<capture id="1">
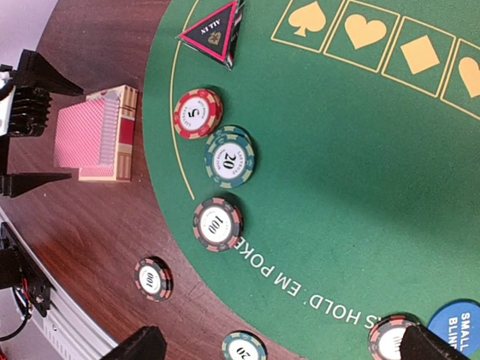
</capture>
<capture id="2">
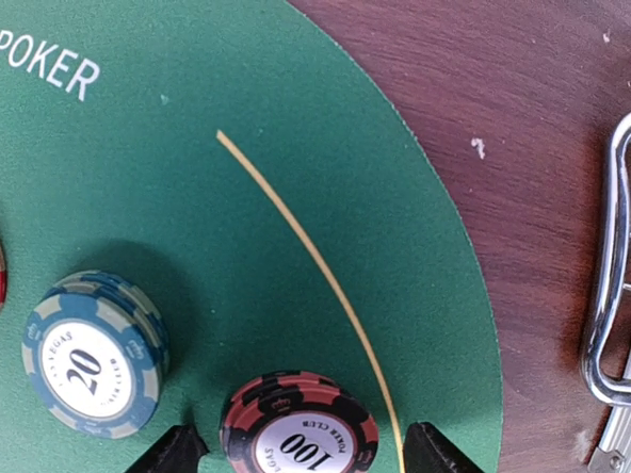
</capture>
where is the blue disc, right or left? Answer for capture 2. Left.
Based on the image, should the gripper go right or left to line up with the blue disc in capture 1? Right.
